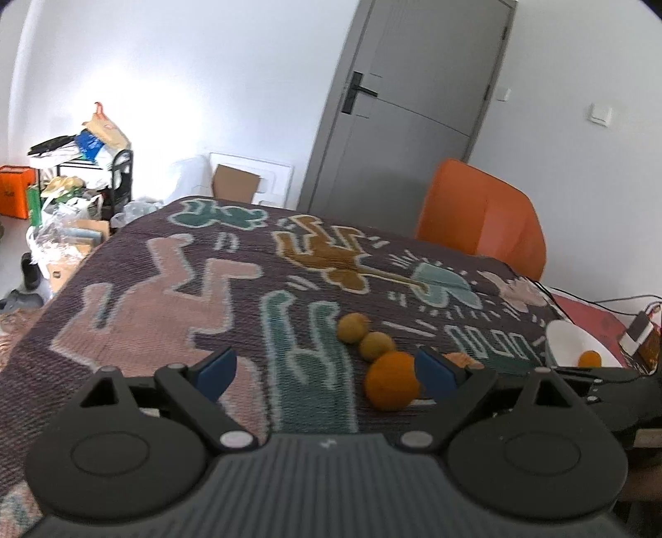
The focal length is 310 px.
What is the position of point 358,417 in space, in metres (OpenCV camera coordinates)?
(0.021, 0.096, 0.194)

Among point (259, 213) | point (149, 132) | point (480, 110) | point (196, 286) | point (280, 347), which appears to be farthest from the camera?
point (480, 110)

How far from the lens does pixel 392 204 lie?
5.677 feet

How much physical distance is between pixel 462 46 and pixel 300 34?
0.895 meters

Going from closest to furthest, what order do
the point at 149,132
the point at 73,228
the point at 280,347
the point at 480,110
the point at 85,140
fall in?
the point at 280,347 → the point at 73,228 → the point at 85,140 → the point at 149,132 → the point at 480,110

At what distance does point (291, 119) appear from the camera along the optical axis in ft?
4.704

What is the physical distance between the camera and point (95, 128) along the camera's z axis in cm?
114.2

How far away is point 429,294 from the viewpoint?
1.208 ft

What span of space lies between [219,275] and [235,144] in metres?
1.428

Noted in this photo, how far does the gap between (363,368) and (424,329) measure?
10.0cm

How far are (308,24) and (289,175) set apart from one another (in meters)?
0.841

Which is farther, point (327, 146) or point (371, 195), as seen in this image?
point (371, 195)

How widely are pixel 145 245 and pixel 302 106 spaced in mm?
1395

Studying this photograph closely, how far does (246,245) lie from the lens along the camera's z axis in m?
0.339

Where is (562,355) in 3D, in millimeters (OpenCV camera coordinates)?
(312, 105, 311)

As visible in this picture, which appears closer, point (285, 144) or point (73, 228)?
point (73, 228)

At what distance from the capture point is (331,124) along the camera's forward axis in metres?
1.462

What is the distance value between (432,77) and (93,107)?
1.896m

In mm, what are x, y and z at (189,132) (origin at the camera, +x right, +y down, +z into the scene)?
(-736, -767, 1394)

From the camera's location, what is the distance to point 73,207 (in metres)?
1.042

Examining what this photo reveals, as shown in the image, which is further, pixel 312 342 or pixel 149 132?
pixel 149 132

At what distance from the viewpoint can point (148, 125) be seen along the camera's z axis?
1.329m

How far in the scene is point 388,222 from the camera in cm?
179.3
